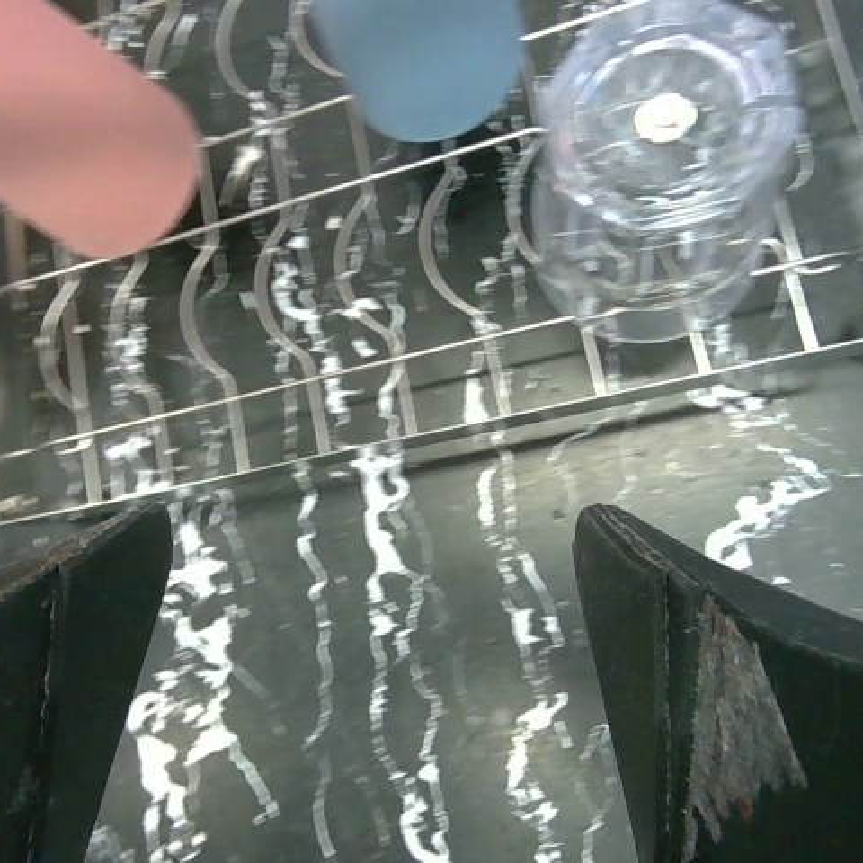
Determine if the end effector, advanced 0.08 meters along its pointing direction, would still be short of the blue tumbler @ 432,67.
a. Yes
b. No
a
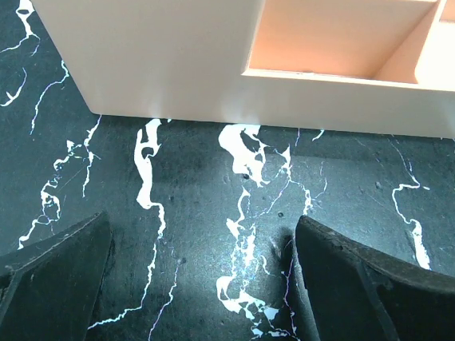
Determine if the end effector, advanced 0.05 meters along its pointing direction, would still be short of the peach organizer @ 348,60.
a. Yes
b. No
a
